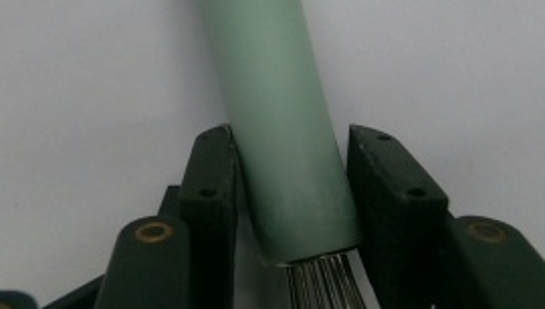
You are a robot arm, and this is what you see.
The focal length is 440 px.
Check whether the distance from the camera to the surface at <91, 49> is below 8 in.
yes
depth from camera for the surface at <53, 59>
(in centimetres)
11.0 cm
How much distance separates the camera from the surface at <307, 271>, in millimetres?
83 mm
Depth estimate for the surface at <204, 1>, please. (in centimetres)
8.8 cm
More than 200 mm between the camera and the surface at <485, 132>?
no
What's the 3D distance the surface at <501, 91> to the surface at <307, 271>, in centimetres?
7.7 cm
